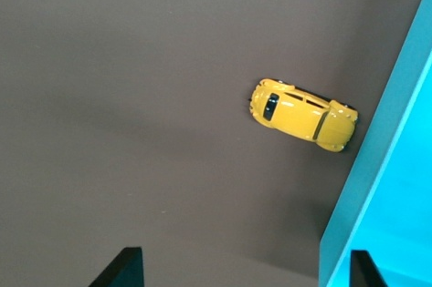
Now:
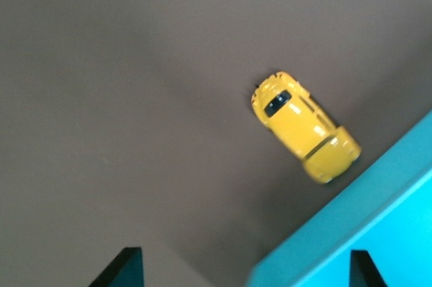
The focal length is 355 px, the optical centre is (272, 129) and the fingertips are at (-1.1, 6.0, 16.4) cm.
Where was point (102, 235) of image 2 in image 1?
[183, 266]
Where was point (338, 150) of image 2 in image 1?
[338, 119]
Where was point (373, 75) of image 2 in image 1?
[339, 47]
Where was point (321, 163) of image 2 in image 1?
[328, 138]
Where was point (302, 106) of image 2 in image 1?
[292, 99]
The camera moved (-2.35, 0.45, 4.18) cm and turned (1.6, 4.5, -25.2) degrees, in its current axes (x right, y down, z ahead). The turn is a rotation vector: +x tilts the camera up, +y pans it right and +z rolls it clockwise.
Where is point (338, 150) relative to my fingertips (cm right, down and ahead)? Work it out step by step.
Match in image 1: (338, 119)
Lens distortion: small
Corrected for the turn = (338, 119) rotated by (-1.6, -4.5, 25.2) degrees = (306, 151)
Parallax in x = 306 − 338 = -32 px
Pixels from centre = 306 − 272 = 34 px
Depth = (focal length × move right − pixels from centre × move ahead) / parallax = (355 × (-2.35) − 34 × 4.18) / (-32) = (-834.25 − 142.12) / (-32) = -976.37 / (-32) = 30.5 cm
Right of the camera = (x − centre x) × depth / focal length = (338 − 272) × 30.5 / 355 = 5.7 cm
Down from the camera = (y − centre y) × depth / focal length = (150 − 129) × 30.5 / 355 = 1.8 cm
Offset = (right, down, depth) − fingertips = (5.7, 1.8, 30.5) − (-1.1, 6.0, 16.4) = (6.8, -4.2, 14.1) cm
Is that point where the fingertips would close? no
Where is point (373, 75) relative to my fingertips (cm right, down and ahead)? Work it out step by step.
Match in image 1: (339, 47)
Lens distortion: small
Corrected for the turn = (339, 47) rotated by (-1.6, -4.5, 25.2) degrees = (337, 88)
Parallax in x = 337 − 373 = -36 px
Pixels from centre = 337 − 272 = 65 px
Depth = (focal length × move right − pixels from centre × move ahead) / parallax = (355 × (-2.35) − 65 × 4.18) / (-36) = (-834.25 − 271.7) / (-36) = -1105.95 / (-36) = 30.7 cm
Right of the camera = (x − centre x) × depth / focal length = (373 − 272) × 30.7 / 355 = 8.7 cm
Down from the camera = (y − centre y) × depth / focal length = (75 − 129) × 30.7 / 355 = -4.7 cm
Offset = (right, down, depth) − fingertips = (8.7, -4.7, 30.7) − (-1.1, 6.0, 16.4) = (9.8, -10.7, 14.3) cm
Is that point where the fingertips would close? no
